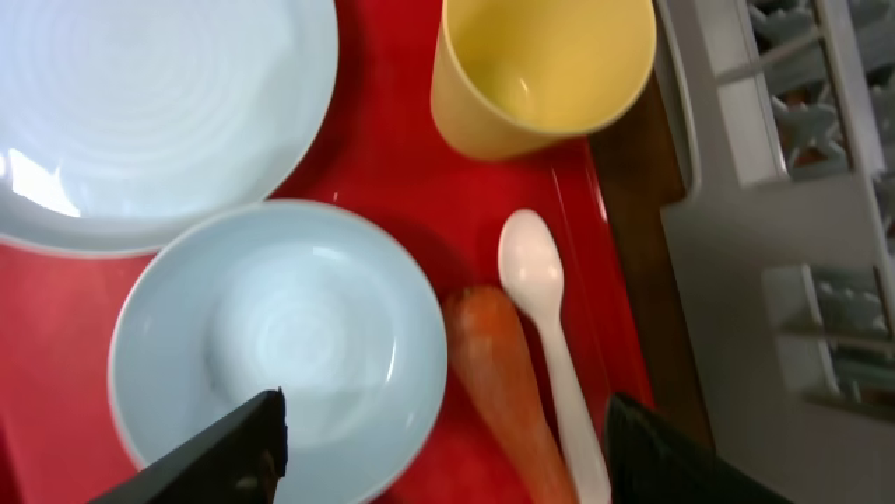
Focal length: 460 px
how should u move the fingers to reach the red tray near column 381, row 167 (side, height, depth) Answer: Left: 3.2 cm; up: 1.3 cm; forward: 14.4 cm.
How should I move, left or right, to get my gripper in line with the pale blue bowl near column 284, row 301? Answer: Left.
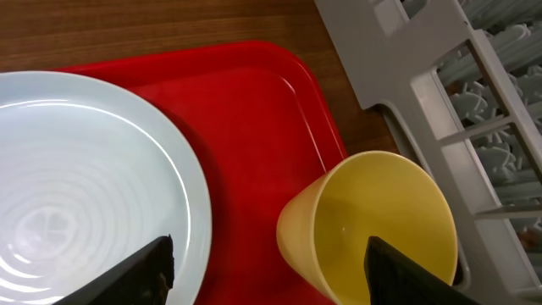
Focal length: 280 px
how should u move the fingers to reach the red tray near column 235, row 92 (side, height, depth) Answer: Left: 2.7 cm; up: 2.1 cm; forward: 13.9 cm.
